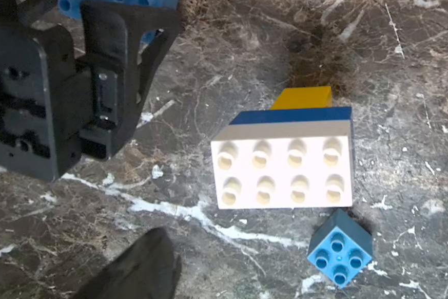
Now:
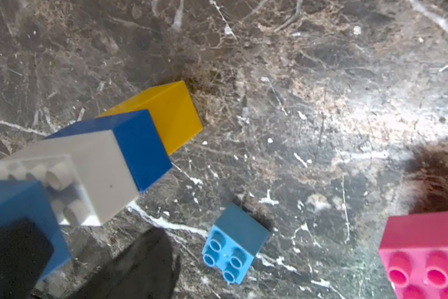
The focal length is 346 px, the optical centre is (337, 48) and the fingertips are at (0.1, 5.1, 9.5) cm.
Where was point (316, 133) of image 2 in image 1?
out of view
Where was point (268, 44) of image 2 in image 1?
[434, 67]
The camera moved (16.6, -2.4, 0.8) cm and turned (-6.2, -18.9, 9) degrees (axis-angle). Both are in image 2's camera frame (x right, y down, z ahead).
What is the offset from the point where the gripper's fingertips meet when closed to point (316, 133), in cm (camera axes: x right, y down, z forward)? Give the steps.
Match in image 1: out of view, so can't triangulate
Depth ~ 18.8 cm
Right of the camera ~ -1.1 cm
Down from the camera ~ 4.3 cm
Offset = (right, down, depth) - fingertips = (-1.1, 4.3, 18.8) - (0.1, 5.1, 9.5) = (-1.2, -0.8, 9.3) cm
Between the fingers? no
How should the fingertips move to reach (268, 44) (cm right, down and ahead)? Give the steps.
Match in image 1: (434, 67)
Lens distortion: small
Corrected for the turn = (434, 67) rotated by (6.2, 18.9, -9) degrees = (574, 1)
Parallax in x = 574 - 268 = 306 px
Pixels from centre = 574 - 337 = 237 px
Depth = (focal length * move right - pixels from centre * move ahead) / parallax = (346 * 16.6 - 237 * 0.8) / 306 = (5743.6 - 189.6) / 306 = 5554 / 306 = 18.2 cm
Right of the camera = (x - centre x) * depth / focal length = (268 - 337) * 18.2 / 346 = -3.6 cm
Down from the camera = (y - centre y) * depth / focal length = (44 - 48) * 18.2 / 346 = -0.2 cm
Offset = (right, down, depth) - fingertips = (-3.6, -0.2, 18.2) - (0.1, 5.1, 9.5) = (-3.7, -5.3, 8.7) cm
Between the fingers? no
